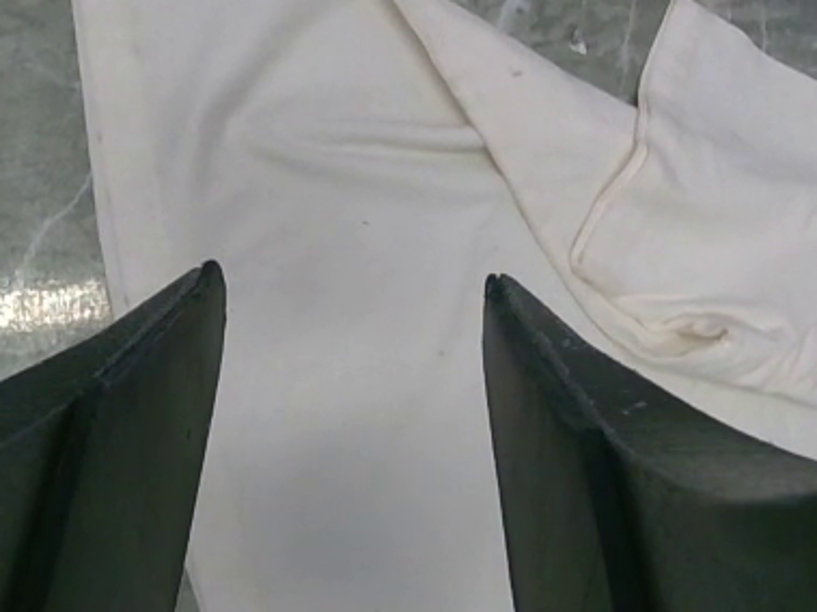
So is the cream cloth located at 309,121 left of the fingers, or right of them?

Confirmed: left.

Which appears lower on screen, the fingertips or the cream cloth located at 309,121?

In the camera image, the fingertips appear lower than the cream cloth located at 309,121.

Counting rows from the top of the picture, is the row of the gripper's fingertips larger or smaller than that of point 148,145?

The row number is larger for the gripper's fingertips.

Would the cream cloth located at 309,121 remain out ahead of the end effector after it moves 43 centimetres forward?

no

